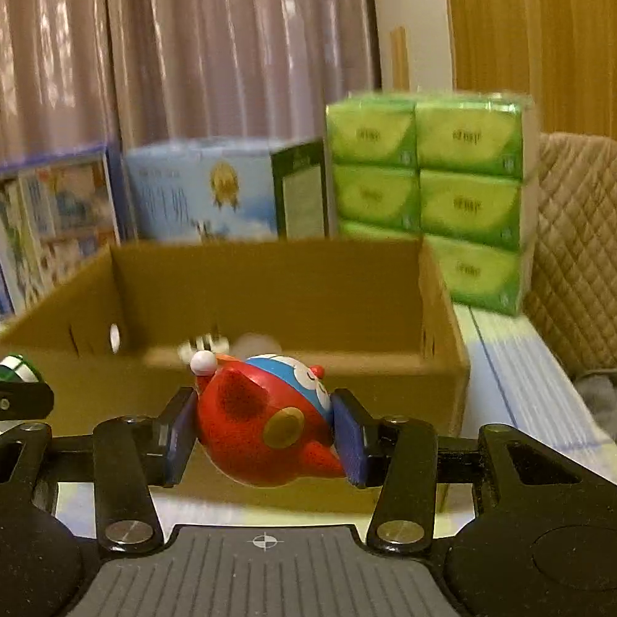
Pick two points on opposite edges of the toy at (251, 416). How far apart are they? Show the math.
Physical span ≈ 3.6 cm
Opposite edges: (198, 424), (330, 405)
Span in pixels = √((330 − 198)² + (424 − 405)²) = 133 px
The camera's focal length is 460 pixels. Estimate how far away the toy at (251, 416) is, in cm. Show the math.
Distance = focal length × physical span ÷ span in pixels = 460 × 3.6 ÷ 133 = 12.5 cm
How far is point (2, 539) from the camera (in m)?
0.050
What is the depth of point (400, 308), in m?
0.440
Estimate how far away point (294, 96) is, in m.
1.361
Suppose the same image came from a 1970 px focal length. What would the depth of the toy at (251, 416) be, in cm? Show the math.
Distance = focal length × physical span ÷ span in pixels = 1970 × 3.6 ÷ 133 = 53.3 cm
